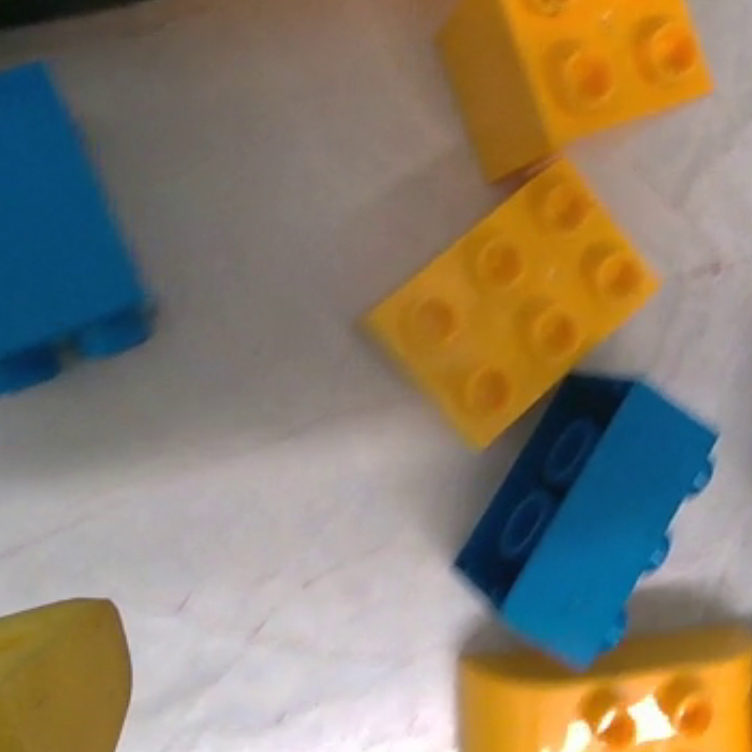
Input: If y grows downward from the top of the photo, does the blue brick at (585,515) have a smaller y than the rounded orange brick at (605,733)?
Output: Yes
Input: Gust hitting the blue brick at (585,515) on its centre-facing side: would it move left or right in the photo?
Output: Right
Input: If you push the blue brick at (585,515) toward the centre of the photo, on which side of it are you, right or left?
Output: Right
